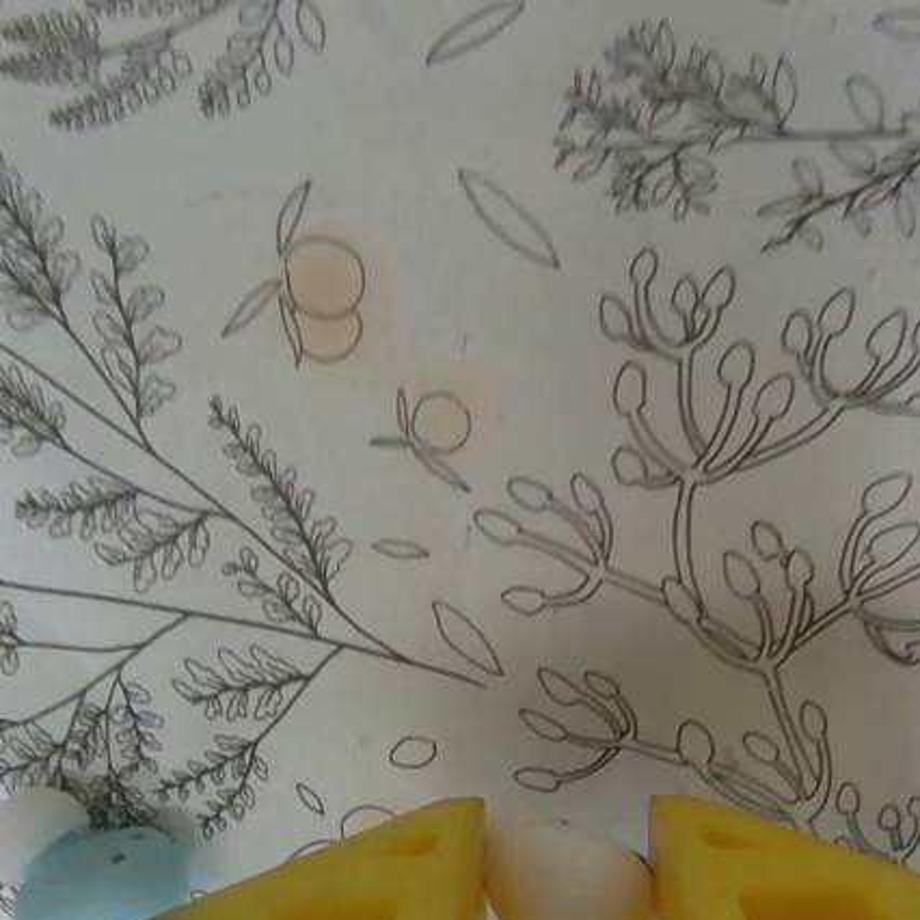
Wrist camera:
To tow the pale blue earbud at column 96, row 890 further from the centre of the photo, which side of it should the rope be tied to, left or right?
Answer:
left
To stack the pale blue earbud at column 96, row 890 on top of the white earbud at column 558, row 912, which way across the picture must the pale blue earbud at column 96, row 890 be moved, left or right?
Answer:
right
